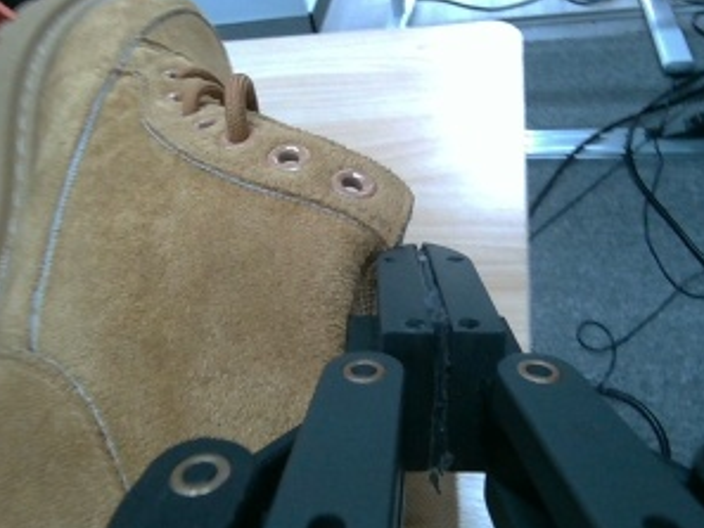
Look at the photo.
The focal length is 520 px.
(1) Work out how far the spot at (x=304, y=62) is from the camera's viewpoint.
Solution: 37.0cm.
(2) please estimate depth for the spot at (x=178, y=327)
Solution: 12.1cm.
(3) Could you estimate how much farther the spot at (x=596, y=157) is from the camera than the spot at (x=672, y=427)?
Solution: 35.1cm.
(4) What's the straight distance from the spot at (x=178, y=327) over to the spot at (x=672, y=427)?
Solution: 88.5cm.
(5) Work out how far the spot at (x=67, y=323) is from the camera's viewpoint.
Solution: 12.3cm.
